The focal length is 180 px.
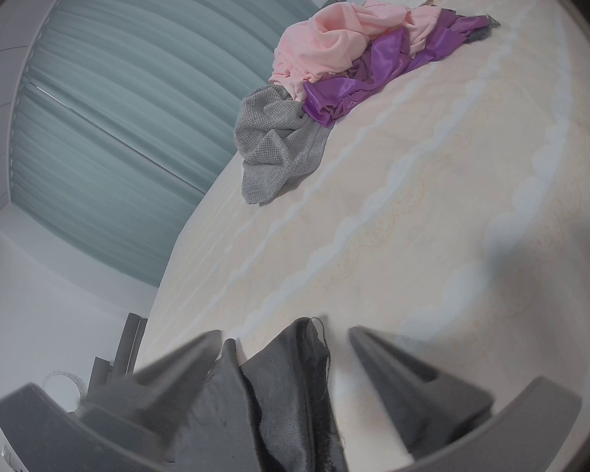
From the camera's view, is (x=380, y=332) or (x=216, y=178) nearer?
(x=380, y=332)

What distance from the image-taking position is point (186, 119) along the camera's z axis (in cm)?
107.0

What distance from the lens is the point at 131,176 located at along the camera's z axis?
1187mm

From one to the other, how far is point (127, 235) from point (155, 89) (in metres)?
1.467

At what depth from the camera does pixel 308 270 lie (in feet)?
0.448

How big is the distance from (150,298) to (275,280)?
8.671ft

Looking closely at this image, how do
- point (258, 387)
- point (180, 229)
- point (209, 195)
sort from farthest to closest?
point (180, 229), point (209, 195), point (258, 387)

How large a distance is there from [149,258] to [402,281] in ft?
7.912

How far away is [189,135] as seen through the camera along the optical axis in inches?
45.17

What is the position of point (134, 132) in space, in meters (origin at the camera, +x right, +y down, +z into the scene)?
(-1.216, -0.811, 0.991)

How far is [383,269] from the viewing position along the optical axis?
96 millimetres

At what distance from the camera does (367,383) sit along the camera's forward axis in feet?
0.232

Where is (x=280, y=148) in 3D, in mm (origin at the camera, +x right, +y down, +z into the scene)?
(-16, -102, 202)

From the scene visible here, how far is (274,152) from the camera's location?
0.215m

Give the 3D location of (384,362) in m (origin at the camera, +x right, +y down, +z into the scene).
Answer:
(0.038, 0.052, 0.063)

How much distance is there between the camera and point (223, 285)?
233 mm

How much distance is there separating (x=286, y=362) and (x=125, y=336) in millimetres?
2539

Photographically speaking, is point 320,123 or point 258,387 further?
point 320,123

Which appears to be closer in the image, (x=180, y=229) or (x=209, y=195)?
(x=209, y=195)

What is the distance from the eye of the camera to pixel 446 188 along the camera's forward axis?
3.42 inches

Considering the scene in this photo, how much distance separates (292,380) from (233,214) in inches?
12.98

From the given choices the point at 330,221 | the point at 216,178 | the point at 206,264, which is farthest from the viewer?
the point at 216,178

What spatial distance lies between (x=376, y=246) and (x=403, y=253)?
18mm
